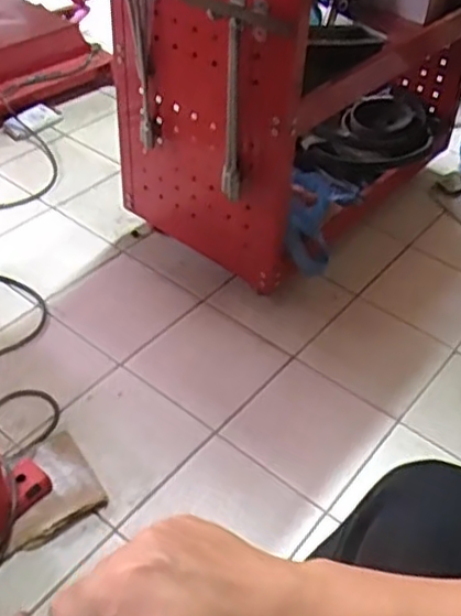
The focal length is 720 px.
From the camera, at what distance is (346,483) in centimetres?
105.4

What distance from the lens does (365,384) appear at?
1.201 metres

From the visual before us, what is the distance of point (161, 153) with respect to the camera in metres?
1.256

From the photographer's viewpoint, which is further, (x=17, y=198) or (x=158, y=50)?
(x=17, y=198)

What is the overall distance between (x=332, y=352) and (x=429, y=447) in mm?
239

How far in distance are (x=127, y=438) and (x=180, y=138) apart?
19.26 inches

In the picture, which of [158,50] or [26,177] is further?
[26,177]

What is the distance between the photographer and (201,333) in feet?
4.212

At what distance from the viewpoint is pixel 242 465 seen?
1.081m

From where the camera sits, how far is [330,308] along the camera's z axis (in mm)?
1326

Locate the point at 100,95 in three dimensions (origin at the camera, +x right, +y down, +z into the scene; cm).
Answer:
(-34.2, -55.9, 188.3)

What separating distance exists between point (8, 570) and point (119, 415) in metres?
0.263

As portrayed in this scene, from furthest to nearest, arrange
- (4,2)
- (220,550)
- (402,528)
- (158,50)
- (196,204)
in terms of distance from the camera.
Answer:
(4,2) > (196,204) > (158,50) > (402,528) > (220,550)

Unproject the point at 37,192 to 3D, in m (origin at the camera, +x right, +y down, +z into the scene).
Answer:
(-0.414, -0.250, 1.569)

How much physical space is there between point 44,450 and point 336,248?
0.632 m

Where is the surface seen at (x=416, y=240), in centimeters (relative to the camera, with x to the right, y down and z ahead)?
(39.1, -14.0, 149.2)

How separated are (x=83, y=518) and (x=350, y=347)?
521mm

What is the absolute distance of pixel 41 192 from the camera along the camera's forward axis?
1.569 m

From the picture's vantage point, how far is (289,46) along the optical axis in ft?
3.112

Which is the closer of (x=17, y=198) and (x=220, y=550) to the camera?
(x=220, y=550)

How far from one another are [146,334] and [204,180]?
28.4 cm

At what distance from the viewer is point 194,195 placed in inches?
49.48

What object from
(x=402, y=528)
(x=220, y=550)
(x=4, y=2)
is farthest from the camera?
(x=4, y=2)
